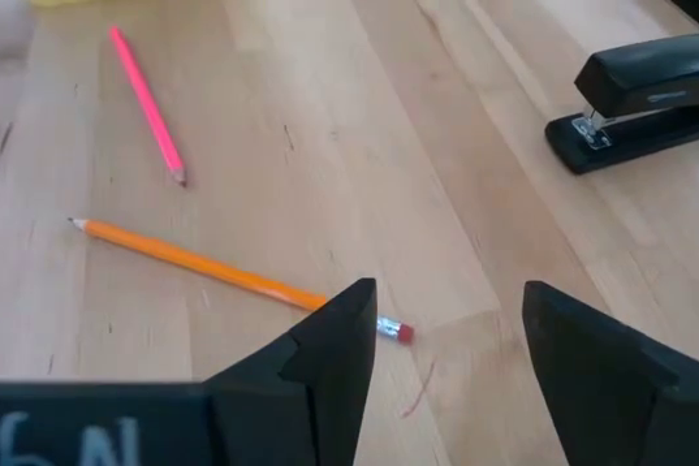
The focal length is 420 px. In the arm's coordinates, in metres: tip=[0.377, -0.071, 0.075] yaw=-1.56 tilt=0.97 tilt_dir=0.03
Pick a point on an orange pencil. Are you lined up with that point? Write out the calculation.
Orange pencil: at (215, 266)
Spot straight below the gripper: (438, 388)
Error right in the picture ≈ -0.105 m
Error up in the picture ≈ 0.055 m
Picture right, in the arm's axes = (cos(yaw), sin(yaw)) = (cos(-1.56), sin(-1.56)) = (0.011, -1.000)
Picture up, in the arm's axes = (-sin(yaw), cos(yaw)) = (1.000, 0.011)
Move = error right × picture right + error up × picture up = -0.105 × (0.011, -1.000) + 0.055 × (1.000, 0.011) = (0.054, 0.106) m
New position = tip + move = (0.377, -0.071) + (0.054, 0.106) = (0.431, 0.035) m
Length of the move = √(0.054² + 0.106²) = 0.119 m
Lined up (within 0.02 m)? 0.119 ≥ 0.02, so no
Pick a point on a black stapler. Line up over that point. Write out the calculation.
Black stapler: at (682, 83)
Spot straight below the gripper: (438, 388)
Error right in the picture ≈ 0.122 m
Error up in the picture ≈ 0.131 m
Picture right, in the arm's axes = (cos(yaw), sin(yaw)) = (cos(-1.56), sin(-1.56)) = (0.011, -1.000)
Picture up, in the arm's axes = (-sin(yaw), cos(yaw)) = (1.000, 0.011)
Move = error right × picture right + error up × picture up = 0.122 × (0.011, -1.000) + 0.131 × (1.000, 0.011) = (0.132, -0.121) m
New position = tip + move = (0.377, -0.071) + (0.132, -0.121) = (0.509, -0.192) m
Length of the move = √(0.132² + (-0.121)²) = 0.179 m
Lined up to begin with (within 0.02 m)? 0.179 ≥ 0.02, so no
